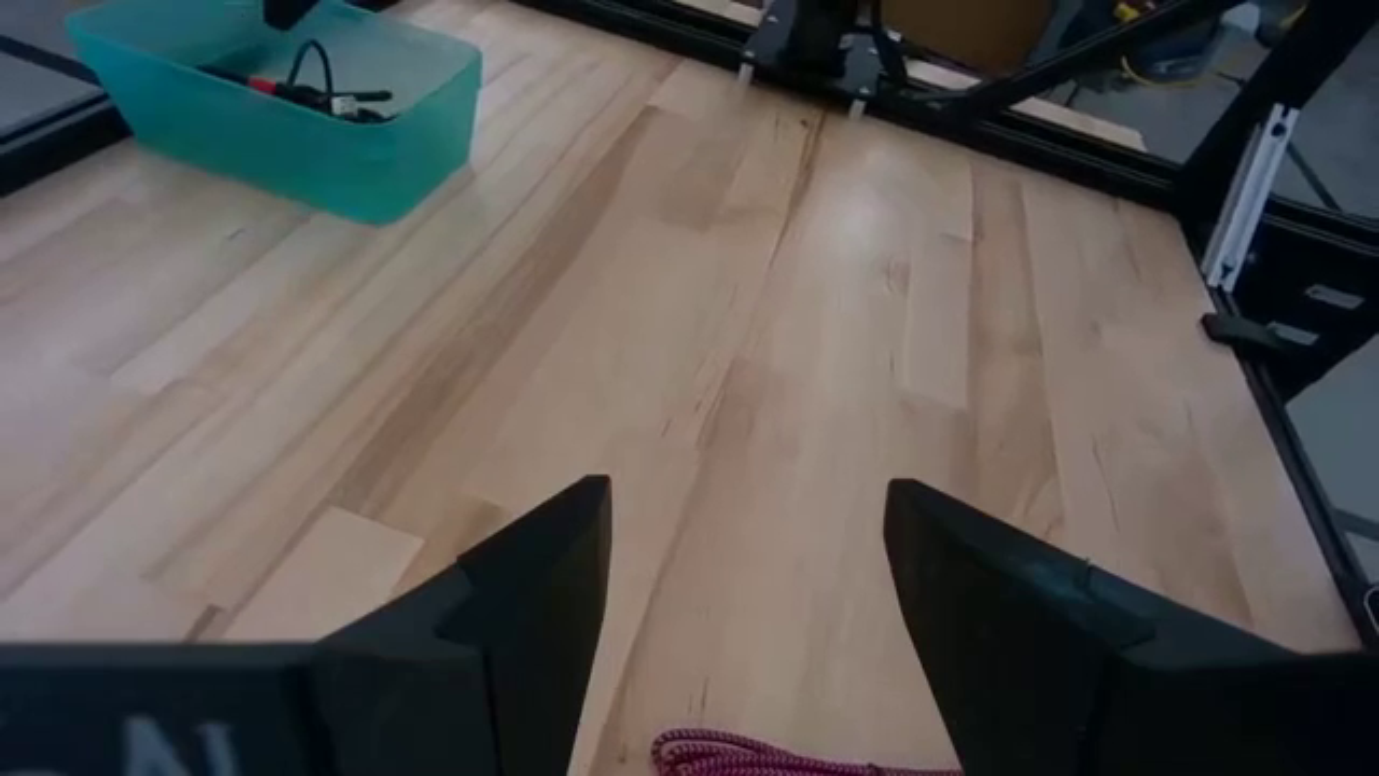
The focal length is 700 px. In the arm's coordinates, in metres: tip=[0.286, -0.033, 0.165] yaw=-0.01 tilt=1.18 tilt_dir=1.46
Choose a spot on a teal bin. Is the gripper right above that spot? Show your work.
Teal bin: at (360, 171)
Spot straight below the gripper: below the picture
Error right in the picture: about -0.168 m
Error up in the picture: about 0.292 m
Picture right, in the arm's axes = (cos(yaw), sin(yaw)) = (cos(-0.01), sin(-0.01)) = (1.000, -0.010)
Picture up, in the arm's axes = (-sin(yaw), cos(yaw)) = (0.010, 1.000)
Move = error right * picture right + error up * picture up = -0.168 * (1.000, -0.010) + 0.292 * (0.010, 1.000) = (-0.165, 0.294) m
Target = tip + move = (0.286, -0.033) + (-0.165, 0.294) = (0.121, 0.261) m
Length of the move = sqrt((-0.165)^2 + 0.294^2) = 0.337 m
Lined up (within 0.02 m)? 0.337 >= 0.02, so no
